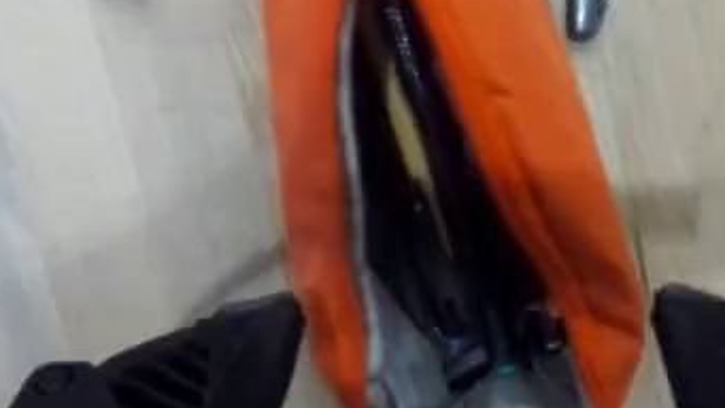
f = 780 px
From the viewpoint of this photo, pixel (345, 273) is 227 millimetres away.
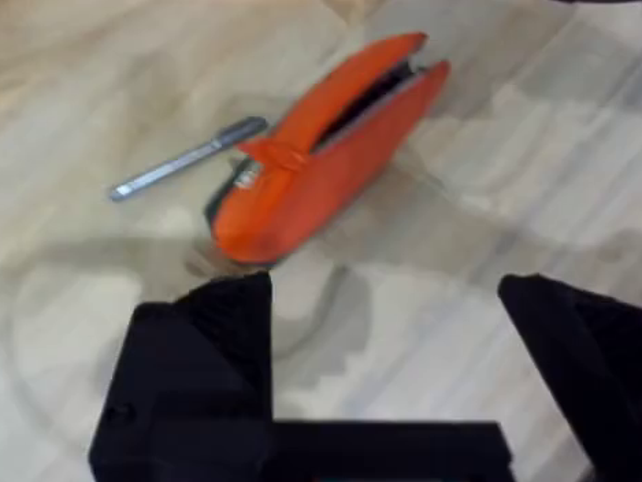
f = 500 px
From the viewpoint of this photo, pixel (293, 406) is 415 millimetres away.
